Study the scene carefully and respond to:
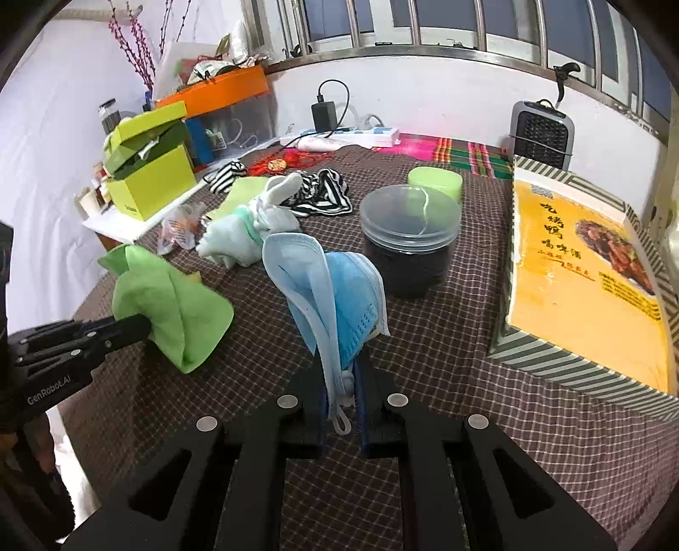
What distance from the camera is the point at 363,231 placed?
0.17m

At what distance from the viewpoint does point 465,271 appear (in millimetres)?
194

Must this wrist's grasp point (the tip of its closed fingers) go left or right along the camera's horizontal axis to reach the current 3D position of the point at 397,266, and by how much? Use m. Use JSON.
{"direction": "right", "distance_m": 0.037}

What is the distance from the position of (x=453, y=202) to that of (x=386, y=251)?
0.203 ft

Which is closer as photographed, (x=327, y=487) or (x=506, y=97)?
(x=327, y=487)

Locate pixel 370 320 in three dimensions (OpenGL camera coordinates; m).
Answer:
(0.014, -0.016, -0.116)

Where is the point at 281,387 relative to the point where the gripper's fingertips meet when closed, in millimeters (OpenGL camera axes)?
(-36, -26, -19)

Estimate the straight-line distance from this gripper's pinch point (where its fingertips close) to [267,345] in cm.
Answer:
6.4

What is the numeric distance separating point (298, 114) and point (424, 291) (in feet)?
2.06

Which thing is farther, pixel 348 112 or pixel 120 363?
pixel 348 112

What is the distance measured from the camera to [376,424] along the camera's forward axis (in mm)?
71

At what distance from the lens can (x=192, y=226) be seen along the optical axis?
0.28 metres

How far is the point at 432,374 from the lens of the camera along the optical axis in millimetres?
142

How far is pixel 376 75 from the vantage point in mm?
435

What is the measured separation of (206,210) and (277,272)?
0.29 m

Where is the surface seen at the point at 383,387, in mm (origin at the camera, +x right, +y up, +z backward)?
(16, -37, -88)

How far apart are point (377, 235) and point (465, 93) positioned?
492 millimetres

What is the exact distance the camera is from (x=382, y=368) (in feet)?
0.49

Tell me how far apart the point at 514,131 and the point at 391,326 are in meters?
0.41

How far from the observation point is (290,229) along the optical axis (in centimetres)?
22.2

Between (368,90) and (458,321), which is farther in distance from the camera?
(368,90)

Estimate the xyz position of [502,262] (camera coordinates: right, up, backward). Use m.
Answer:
(0.141, 0.018, -0.192)

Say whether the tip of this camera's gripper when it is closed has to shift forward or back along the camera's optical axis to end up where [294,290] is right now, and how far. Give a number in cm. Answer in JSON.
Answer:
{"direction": "back", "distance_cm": 2.5}

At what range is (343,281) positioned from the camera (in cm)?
11.4

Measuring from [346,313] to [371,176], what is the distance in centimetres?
26.3

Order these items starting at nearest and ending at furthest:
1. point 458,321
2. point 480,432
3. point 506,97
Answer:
1. point 480,432
2. point 458,321
3. point 506,97

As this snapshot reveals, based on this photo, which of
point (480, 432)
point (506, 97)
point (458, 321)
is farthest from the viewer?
point (506, 97)
